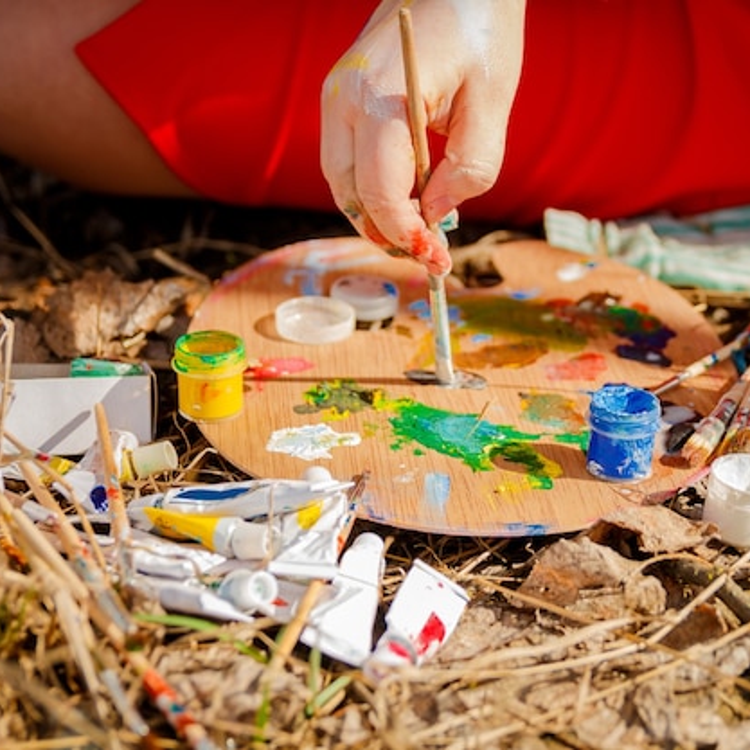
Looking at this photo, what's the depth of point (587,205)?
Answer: 45.4in
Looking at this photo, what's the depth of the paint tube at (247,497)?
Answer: 33.2in
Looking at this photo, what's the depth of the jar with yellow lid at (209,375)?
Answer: 35.7in
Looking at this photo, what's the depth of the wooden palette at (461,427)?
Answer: 36.5in
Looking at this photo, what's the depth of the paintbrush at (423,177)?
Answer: 34.7in
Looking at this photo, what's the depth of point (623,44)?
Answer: 43.7in
